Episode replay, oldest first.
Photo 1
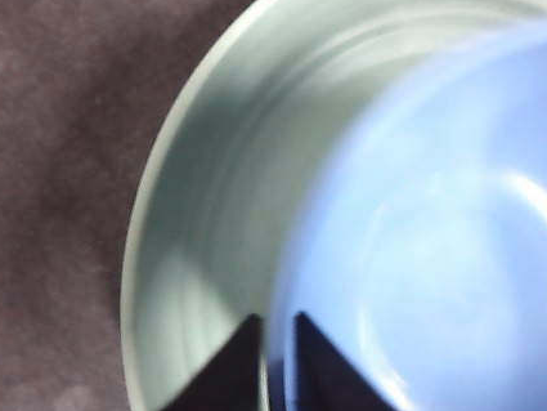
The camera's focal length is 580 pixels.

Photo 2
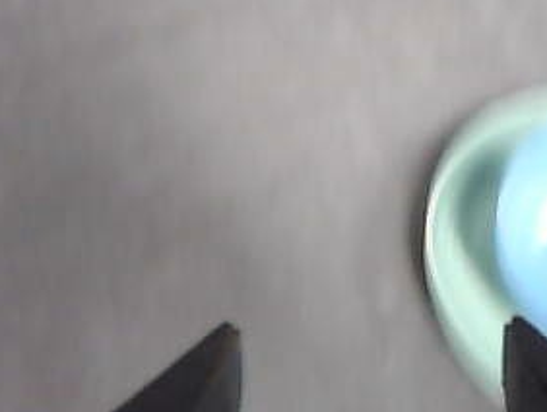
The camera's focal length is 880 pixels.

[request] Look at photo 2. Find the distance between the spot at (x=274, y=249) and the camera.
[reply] It's roughly 18.6 inches from the lens.
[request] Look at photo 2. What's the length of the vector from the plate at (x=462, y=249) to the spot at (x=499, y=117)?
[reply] About 3.4 inches apart.
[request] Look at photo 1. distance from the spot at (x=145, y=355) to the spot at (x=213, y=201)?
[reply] Best guess: 1.7 inches.
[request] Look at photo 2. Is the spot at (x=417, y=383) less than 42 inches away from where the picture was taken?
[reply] yes
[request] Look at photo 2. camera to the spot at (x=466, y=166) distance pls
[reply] Around 19.2 inches.
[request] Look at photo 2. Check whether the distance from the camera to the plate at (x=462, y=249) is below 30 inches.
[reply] yes
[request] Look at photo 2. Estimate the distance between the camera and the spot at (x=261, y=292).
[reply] The depth is 18.1 inches.
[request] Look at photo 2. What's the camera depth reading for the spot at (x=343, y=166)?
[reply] 19.6 inches.
